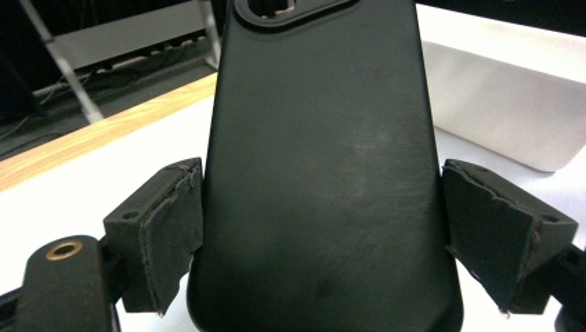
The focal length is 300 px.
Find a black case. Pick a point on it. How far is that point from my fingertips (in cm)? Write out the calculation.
Where the fingertips would meet: at (318, 186), depth ≈ 11.4 cm
Black case: at (322, 259), depth ≈ 8.2 cm
Ahead = object depth - fingertip depth = 8.2 - 11.4 = -3.2 cm
Right of the fingertips ≈ -0.2 cm
Down from the fingertips ≈ 1.8 cm
Straight-line distance = √(ahead² + right² + down²) = √((-3.2)² + (-0.2)² + 1.8²) = 3.7 cm
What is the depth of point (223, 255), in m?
0.083
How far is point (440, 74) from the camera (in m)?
0.308
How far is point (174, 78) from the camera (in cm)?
182.3
